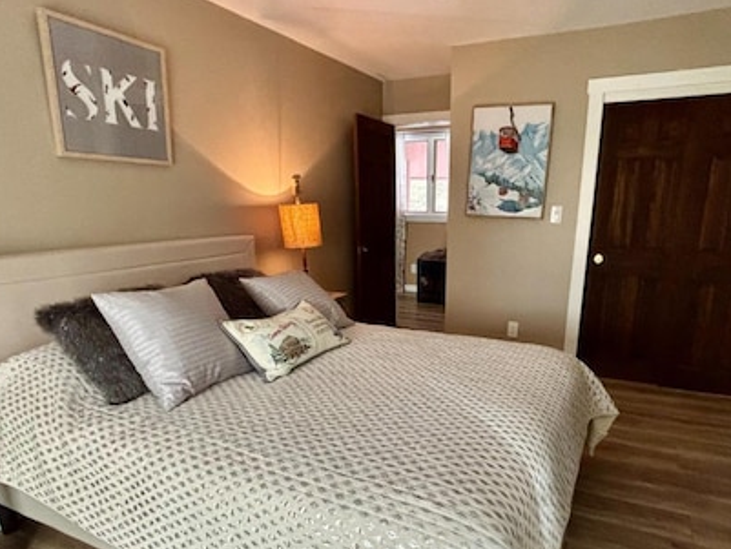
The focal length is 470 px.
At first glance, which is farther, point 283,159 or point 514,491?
point 283,159

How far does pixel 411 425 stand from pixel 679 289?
261 centimetres

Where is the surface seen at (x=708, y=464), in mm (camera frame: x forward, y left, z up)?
(2116, -1754, -968)

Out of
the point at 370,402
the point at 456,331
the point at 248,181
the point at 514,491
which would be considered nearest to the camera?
the point at 514,491

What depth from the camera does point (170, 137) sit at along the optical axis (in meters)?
2.66

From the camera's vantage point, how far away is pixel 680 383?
3.04m

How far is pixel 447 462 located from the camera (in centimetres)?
115

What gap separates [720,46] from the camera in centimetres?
272

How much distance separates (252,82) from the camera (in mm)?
3166

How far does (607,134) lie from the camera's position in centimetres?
312

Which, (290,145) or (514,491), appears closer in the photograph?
(514,491)

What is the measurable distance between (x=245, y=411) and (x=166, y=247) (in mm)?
1283

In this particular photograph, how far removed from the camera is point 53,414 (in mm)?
1622

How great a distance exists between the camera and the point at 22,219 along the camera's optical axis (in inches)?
83.6

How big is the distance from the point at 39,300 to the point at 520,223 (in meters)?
2.89

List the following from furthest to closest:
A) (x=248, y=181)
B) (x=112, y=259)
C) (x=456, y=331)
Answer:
1. (x=456, y=331)
2. (x=248, y=181)
3. (x=112, y=259)

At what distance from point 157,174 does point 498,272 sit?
236 centimetres

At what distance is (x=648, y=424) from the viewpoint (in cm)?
256

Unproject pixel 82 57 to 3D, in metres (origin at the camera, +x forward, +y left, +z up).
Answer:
(2.30, 1.20, 0.91)

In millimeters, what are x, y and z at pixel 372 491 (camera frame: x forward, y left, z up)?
(1070, -21, -524)

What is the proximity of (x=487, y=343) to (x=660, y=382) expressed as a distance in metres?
1.86

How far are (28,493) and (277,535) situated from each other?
1.10 m

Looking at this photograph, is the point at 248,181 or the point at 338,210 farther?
the point at 338,210
